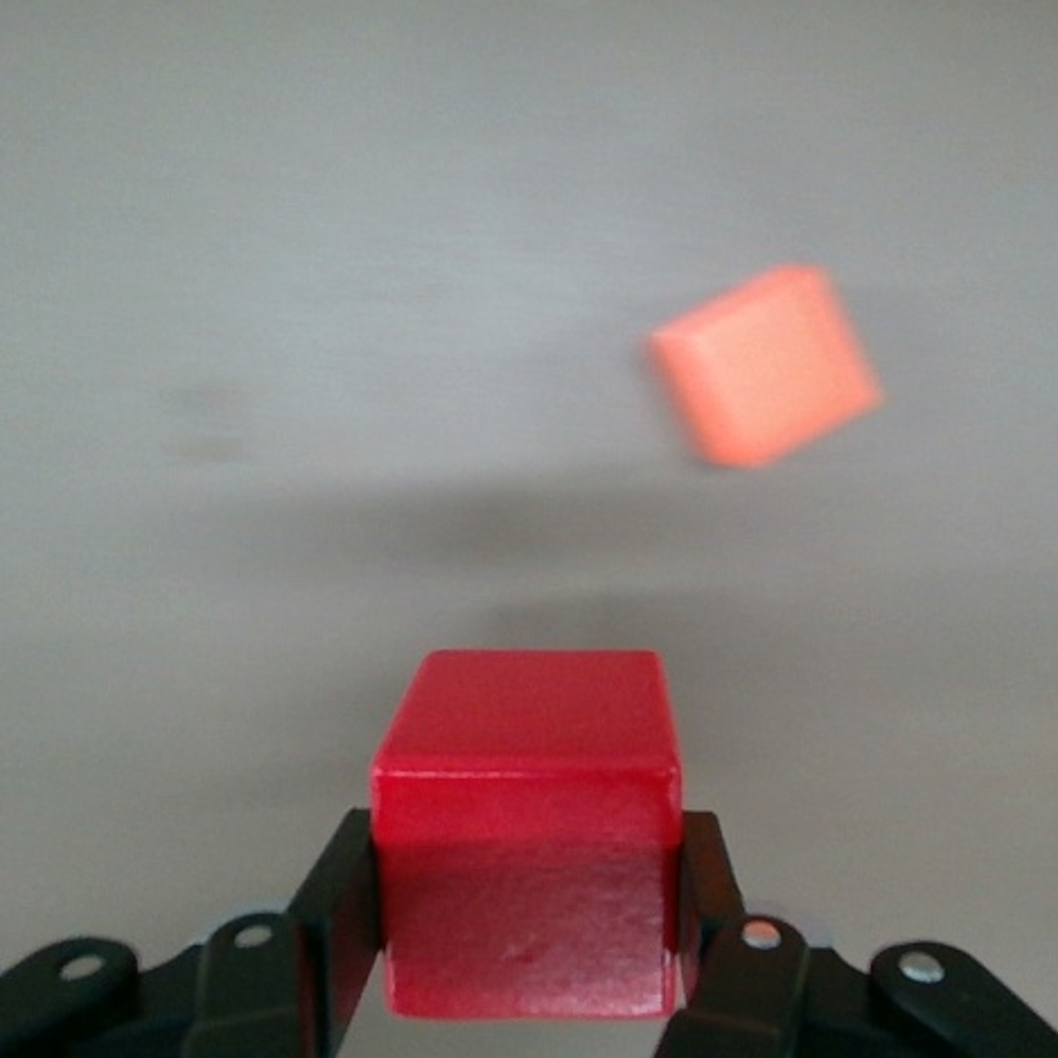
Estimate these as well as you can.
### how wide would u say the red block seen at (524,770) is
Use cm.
roughly 5.0 centimeters

